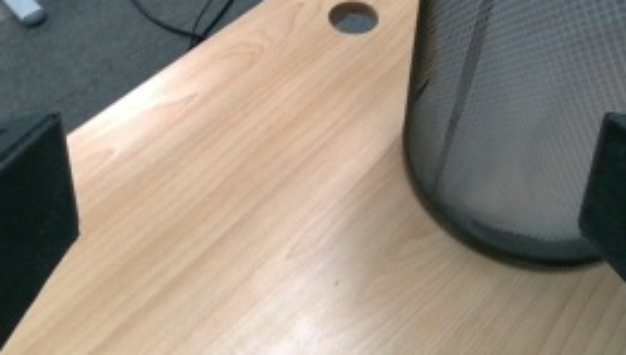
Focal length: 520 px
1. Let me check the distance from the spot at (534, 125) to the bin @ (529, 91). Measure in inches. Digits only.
0.8
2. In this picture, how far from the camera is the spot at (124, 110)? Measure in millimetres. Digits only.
442
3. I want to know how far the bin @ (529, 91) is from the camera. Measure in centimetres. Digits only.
23.9
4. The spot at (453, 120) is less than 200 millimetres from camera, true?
No
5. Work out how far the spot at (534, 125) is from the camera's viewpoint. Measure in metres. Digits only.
0.253
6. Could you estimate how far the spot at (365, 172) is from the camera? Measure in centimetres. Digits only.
40.5
